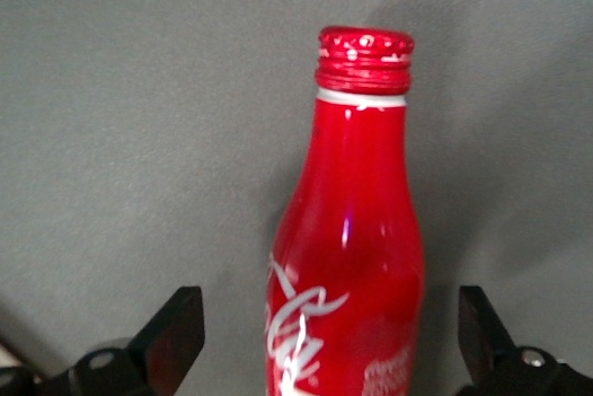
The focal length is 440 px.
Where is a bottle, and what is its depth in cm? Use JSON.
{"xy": [346, 256], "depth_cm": 11.7}
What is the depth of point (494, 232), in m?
0.158
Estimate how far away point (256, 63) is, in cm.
15.0
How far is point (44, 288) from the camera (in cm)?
17.6
